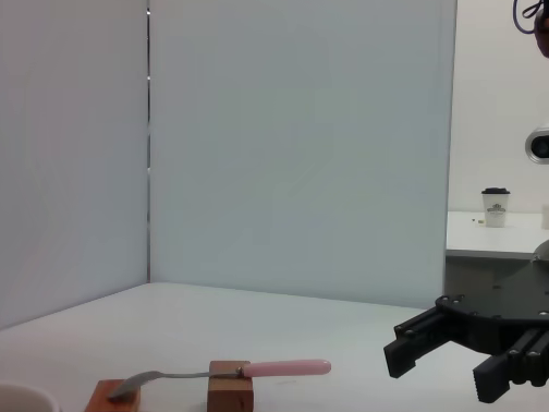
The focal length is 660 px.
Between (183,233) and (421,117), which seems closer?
(421,117)

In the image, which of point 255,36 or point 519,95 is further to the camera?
point 519,95

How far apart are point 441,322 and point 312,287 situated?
1.491ft

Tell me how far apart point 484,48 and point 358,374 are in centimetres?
216.6

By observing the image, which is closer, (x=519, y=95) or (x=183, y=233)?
(x=183, y=233)

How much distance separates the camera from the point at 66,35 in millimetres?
742

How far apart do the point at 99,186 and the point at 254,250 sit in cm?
20.8

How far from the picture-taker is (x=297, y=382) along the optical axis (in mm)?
520

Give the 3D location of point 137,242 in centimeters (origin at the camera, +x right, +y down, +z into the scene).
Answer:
(-18.3, 4.9, 88.9)

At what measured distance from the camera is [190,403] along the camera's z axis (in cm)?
47.3

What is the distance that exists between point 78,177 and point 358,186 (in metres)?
0.329

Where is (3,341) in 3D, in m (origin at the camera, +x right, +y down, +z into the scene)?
(-0.254, 0.128, 0.630)

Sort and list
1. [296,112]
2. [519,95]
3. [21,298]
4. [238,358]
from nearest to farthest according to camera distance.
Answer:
1. [238,358]
2. [21,298]
3. [296,112]
4. [519,95]

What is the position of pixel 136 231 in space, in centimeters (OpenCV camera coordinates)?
(-18.3, 3.4, 88.5)

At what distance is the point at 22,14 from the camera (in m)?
0.678

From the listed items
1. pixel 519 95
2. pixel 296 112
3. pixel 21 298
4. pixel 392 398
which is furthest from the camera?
pixel 519 95

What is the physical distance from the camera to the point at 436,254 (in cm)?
76.9

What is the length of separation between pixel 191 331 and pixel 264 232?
21.9 centimetres

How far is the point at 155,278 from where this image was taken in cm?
91.9

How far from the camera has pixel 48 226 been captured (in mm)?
727

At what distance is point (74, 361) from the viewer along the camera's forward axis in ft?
1.872

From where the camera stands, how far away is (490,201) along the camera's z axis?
217.0 cm

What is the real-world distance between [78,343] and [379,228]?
366 millimetres
